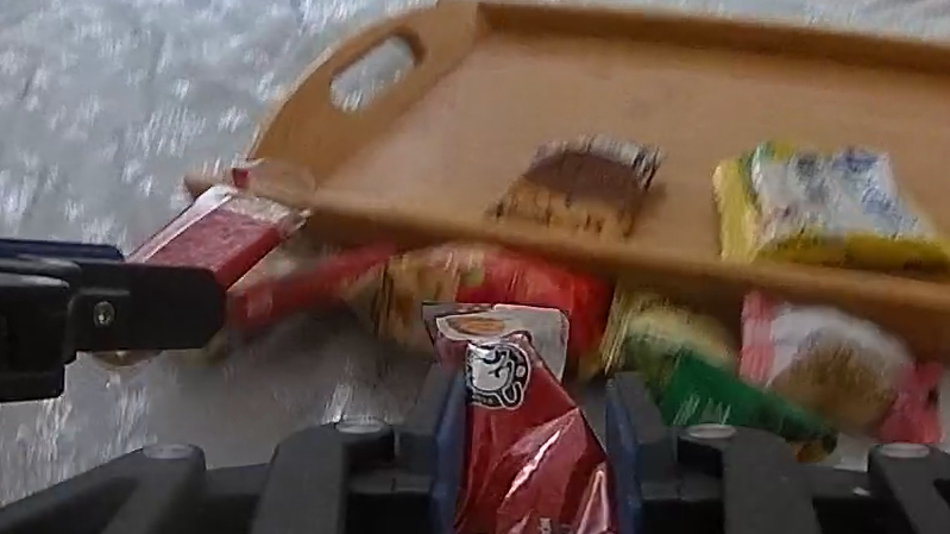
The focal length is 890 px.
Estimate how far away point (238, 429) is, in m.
0.26
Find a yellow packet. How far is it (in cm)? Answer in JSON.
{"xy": [828, 206], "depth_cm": 31.7}
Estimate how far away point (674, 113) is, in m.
0.43
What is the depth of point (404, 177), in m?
0.39
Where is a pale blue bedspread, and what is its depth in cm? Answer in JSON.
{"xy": [71, 36], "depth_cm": 62.6}
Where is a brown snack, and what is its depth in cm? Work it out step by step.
Pixel: (583, 190)
Edges: (524, 173), (650, 196)
Size in the image = sqrt((650 - 524)^2 + (196 - 173)^2) = 128 px
True size: about 5.1 cm
Distance from the camera = focal length * true size / size in the image = 890 * 5.1 / 128 = 35.5 cm
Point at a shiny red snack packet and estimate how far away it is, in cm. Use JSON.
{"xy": [526, 464], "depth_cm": 12.6}
